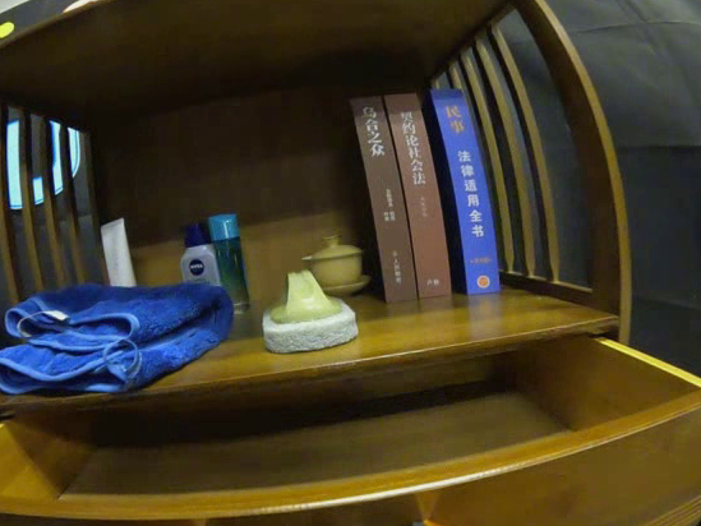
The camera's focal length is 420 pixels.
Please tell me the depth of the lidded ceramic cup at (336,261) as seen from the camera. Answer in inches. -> 19.7 inches
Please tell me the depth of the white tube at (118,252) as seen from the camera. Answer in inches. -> 19.2 inches
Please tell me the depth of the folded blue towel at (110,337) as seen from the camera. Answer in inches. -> 10.5 inches
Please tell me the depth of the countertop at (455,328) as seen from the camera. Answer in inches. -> 11.9 inches
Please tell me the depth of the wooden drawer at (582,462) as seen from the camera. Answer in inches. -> 4.8 inches
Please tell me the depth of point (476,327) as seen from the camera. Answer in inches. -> 11.8 inches
